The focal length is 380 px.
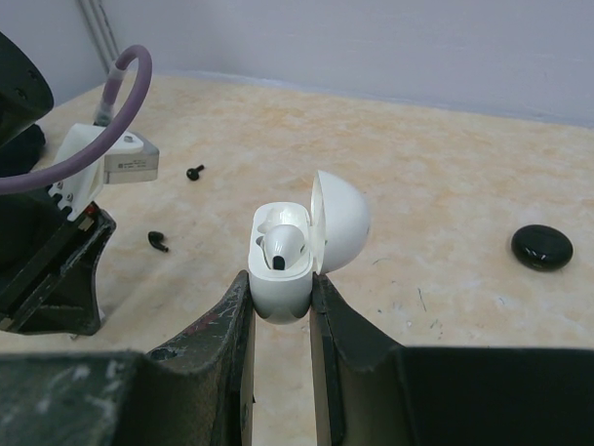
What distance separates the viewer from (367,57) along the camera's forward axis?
0.606m

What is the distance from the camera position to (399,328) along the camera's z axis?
1.010 feet

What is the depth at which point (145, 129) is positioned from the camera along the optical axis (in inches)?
24.42

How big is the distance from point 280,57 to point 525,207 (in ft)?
1.571

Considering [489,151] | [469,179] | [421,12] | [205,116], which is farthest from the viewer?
[205,116]

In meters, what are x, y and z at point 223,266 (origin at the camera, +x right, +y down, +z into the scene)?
(-0.072, 0.043, 0.376)

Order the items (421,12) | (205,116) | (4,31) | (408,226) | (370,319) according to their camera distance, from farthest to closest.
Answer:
(4,31)
(205,116)
(421,12)
(408,226)
(370,319)

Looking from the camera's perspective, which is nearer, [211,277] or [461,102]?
[211,277]

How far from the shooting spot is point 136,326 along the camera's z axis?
331 mm

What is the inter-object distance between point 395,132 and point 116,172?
399 millimetres

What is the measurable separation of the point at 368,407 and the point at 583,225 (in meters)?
0.428

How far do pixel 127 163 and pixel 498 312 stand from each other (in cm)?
30.9

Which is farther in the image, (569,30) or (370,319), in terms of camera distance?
(569,30)

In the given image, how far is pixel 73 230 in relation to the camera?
25.3 centimetres

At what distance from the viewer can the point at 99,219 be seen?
0.882 ft

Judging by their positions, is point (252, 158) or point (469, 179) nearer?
point (469, 179)

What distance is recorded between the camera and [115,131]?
0.178 metres

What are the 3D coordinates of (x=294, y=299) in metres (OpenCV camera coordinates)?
(-0.001, 0.023, 0.116)

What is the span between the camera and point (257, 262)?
119 mm

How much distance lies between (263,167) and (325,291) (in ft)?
1.307

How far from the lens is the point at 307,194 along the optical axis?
453mm

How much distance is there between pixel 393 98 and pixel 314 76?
14.6 centimetres

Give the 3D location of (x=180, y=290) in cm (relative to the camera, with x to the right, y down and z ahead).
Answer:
(-10.9, 6.3, 35.8)
